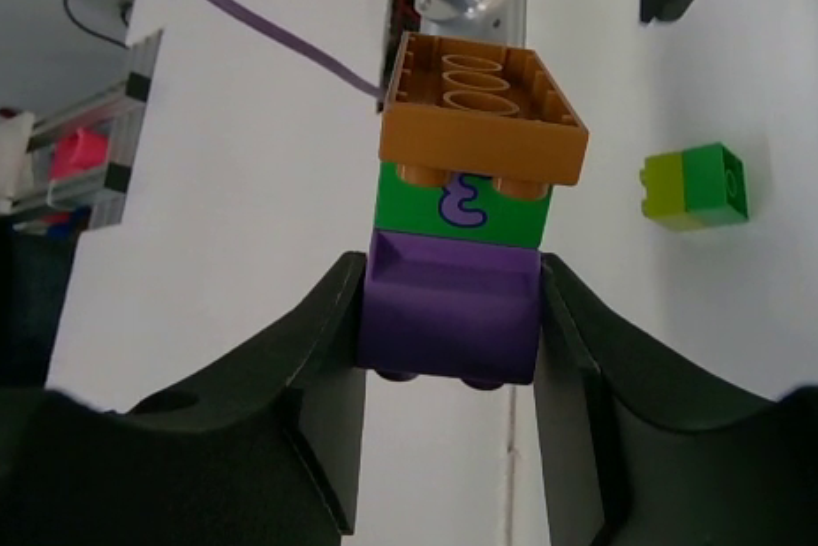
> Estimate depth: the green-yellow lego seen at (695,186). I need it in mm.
324 mm.
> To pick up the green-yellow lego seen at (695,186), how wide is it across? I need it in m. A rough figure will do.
0.05 m.
